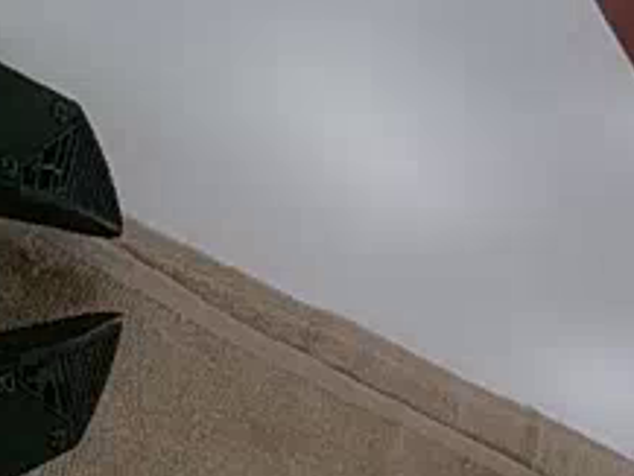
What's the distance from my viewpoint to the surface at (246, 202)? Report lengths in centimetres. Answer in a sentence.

I'd say 26 cm.

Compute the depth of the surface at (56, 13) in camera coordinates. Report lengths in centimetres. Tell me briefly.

22 cm.

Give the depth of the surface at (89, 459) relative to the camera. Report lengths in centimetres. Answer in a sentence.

It's 21 cm away.

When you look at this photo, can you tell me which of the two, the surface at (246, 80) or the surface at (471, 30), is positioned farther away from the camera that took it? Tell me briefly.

Probably the surface at (471, 30).

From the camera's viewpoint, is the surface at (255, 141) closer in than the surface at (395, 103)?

Yes.

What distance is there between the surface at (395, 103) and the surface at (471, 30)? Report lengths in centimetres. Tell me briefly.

8 cm

